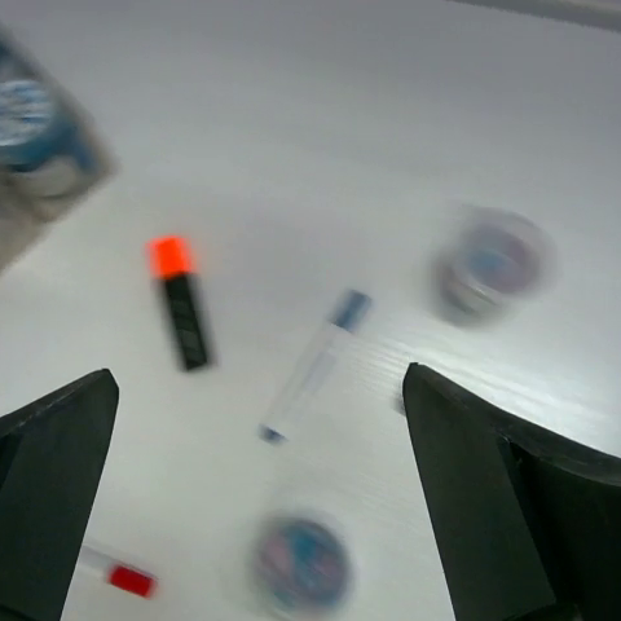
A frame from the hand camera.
lens-to-blue-topped jar at 17,122 distance (mm)	366
the blue-topped jar at 17,122 horizontal offset from tool tip (mm; use signs: + is right)	-181
